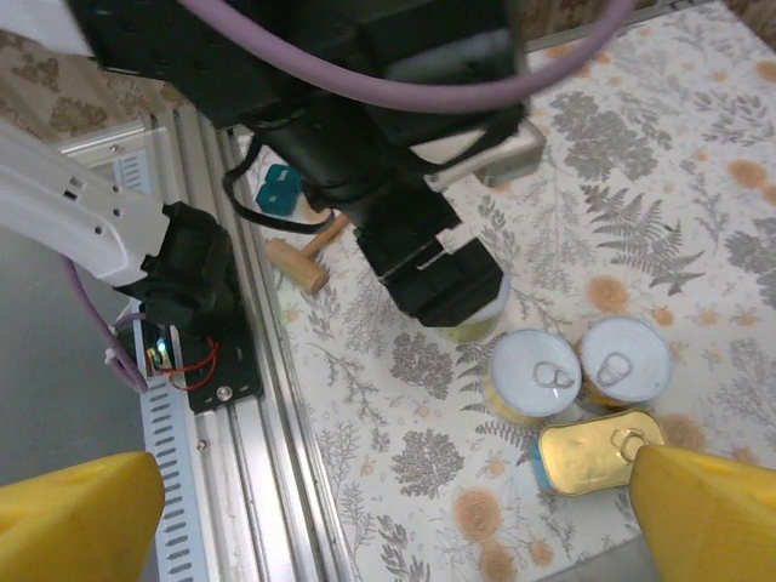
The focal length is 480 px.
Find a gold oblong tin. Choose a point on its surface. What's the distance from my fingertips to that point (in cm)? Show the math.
Where the fingertips would meet: pixel (397, 471), depth ≈ 9.3 cm
Gold oblong tin: pixel (599, 451), depth ≈ 37.1 cm
Ahead = object depth - fingertip depth = 37.1 - 9.3 = 27.8 cm
Right of the fingertips ≈ 16.3 cm
Down from the fingertips ≈ 9.2 cm
Straight-line distance = √(ahead² + right² + down²) = √(27.8² + 16.3² + 9.2²) = 33.5 cm
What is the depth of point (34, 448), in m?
0.45
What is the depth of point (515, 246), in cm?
51.3
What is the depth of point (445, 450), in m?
0.43
